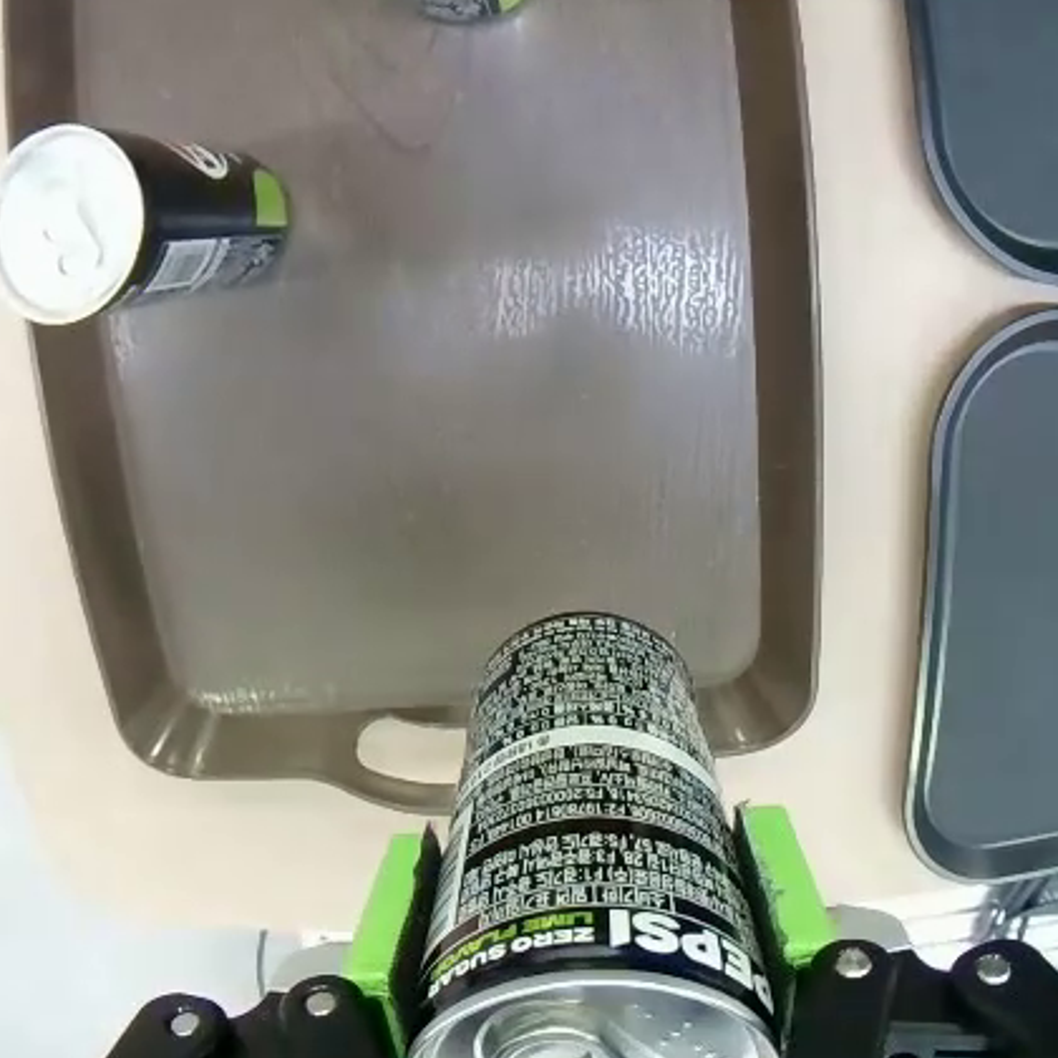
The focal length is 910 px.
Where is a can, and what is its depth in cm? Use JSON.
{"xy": [595, 993], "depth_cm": 9.7}
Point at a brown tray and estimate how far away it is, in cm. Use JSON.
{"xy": [512, 394], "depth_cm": 32.8}
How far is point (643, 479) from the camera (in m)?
0.338
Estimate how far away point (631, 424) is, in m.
0.331
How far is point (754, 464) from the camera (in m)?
0.336
